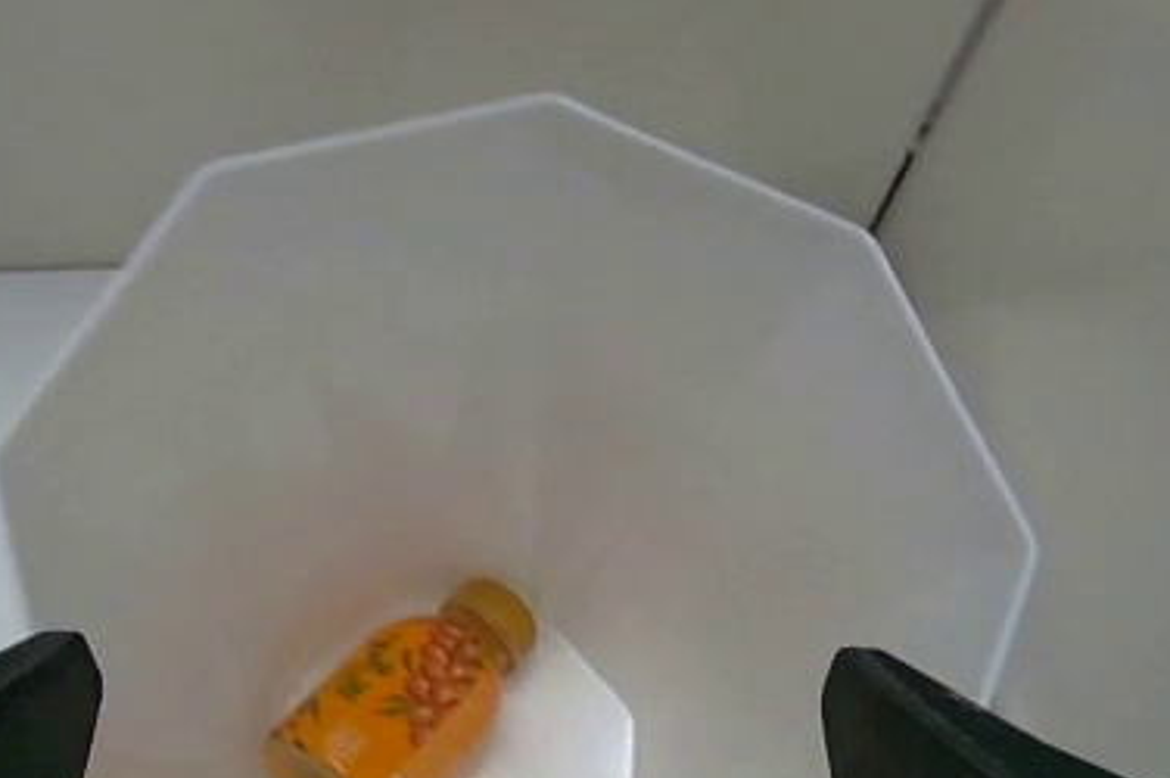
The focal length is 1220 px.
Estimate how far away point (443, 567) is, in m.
0.51
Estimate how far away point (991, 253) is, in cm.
54.5
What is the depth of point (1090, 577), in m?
0.50
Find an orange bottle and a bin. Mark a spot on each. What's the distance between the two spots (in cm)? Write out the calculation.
Orange bottle: at (399, 723), depth ≈ 44.3 cm
Bin: at (539, 113), depth ≈ 30.4 cm
Gap across the image ≈ 18.0 cm
Depth gap = 44.3 - 30.4 = 13.9 cm
Distance = √(gap across the image² + depth gap²) = √(18.0² + 13.9²) = 22.7 cm
